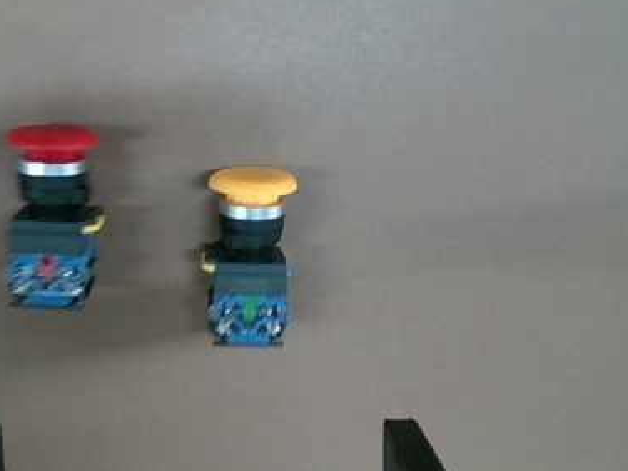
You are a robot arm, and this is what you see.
Find the depth of point (86, 344).
Options: 6.2 inches | 12.4 inches

12.4 inches

What distance separates point (376, 154) from the camera?
Options: 22.7 inches | 12.5 inches | 6.9 inches

12.5 inches

In terms of depth, which comes first from the camera: point (334, 363) or point (49, 289)?
Options: point (334, 363) | point (49, 289)

point (49, 289)

I'd like the distance from the camera to point (411, 161).
Options: 2.8 inches | 12.6 inches | 5.9 inches | 1.3 inches

12.6 inches

How much distance separates the camera from point (4, 403)?
Options: 21.5 inches | 12.4 inches

12.4 inches

How far into the scene is point (396, 303), counting from the camera?
Options: 25.1 inches | 13.3 inches

13.3 inches

distance from point (396, 303) to point (49, 289)?
Options: 68.6 inches | 31.6 inches | 14.6 inches | 6.7 inches

6.7 inches

